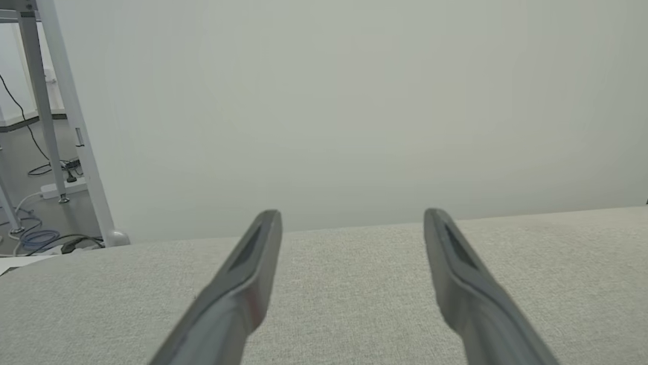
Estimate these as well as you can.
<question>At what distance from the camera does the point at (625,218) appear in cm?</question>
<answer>52.6 centimetres</answer>
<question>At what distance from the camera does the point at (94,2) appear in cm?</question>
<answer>59.6 centimetres</answer>
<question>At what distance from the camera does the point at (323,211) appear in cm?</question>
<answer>75.8 centimetres</answer>
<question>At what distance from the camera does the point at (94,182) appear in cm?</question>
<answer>72.0 centimetres</answer>
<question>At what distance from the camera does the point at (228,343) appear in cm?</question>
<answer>7.0 centimetres</answer>
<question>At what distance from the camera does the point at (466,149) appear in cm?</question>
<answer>71.0 centimetres</answer>
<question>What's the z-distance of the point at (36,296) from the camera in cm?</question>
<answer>39.4 centimetres</answer>
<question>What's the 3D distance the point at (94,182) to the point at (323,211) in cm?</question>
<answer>45.2 centimetres</answer>
